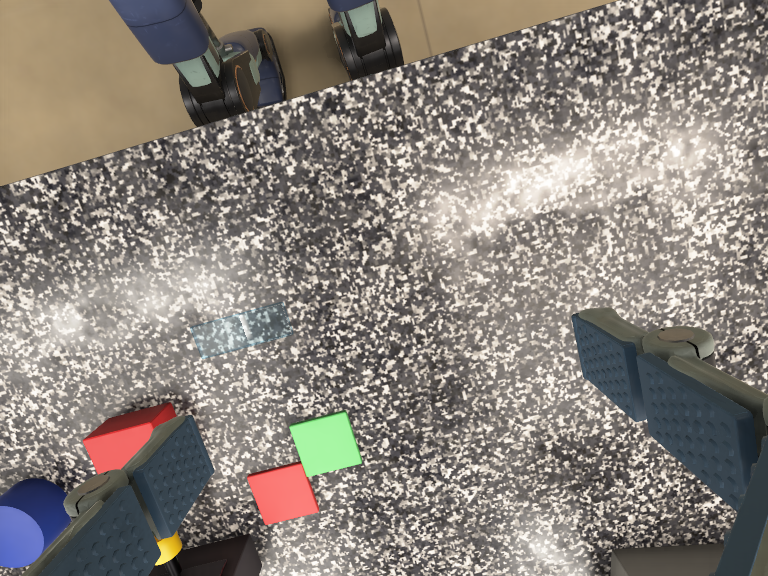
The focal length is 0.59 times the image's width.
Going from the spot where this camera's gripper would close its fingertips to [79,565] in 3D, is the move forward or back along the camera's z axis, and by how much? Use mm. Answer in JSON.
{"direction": "back", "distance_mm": 60}

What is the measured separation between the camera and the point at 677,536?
0.582 metres

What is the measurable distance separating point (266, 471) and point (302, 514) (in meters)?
0.071

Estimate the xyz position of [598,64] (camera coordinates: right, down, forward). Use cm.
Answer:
(21.5, -22.4, 46.3)

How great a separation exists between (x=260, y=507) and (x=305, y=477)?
0.229 feet

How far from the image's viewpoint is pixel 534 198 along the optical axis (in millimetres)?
492

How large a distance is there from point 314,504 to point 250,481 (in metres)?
0.082

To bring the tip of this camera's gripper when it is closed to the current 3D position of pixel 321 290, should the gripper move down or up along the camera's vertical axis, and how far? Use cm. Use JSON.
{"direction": "up", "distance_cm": 3.6}

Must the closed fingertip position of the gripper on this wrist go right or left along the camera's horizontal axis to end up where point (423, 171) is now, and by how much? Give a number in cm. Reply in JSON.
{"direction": "right", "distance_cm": 4.1}

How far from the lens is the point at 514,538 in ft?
1.913

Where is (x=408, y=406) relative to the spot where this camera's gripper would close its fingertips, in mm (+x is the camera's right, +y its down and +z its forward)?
(28, 101, 378)

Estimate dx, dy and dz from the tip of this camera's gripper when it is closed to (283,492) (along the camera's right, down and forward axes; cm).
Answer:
(-12.3, 20.9, 39.4)

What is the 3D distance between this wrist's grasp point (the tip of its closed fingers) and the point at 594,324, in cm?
7.4

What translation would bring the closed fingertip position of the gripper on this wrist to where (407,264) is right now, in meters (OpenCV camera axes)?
(0.025, -0.064, 0.341)

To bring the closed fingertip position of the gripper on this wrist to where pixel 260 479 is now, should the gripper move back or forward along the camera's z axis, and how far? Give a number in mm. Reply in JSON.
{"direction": "forward", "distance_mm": 390}

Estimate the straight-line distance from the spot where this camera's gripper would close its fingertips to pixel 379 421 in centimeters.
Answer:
40.0

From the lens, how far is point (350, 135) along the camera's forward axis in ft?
1.568

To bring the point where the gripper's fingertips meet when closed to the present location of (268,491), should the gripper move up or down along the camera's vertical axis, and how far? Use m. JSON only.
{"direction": "down", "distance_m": 0.208}

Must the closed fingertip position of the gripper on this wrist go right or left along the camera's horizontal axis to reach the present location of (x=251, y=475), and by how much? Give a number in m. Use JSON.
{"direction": "left", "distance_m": 0.161}

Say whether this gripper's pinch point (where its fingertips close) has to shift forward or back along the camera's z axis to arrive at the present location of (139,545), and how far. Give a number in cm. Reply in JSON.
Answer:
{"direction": "back", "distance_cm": 4.1}
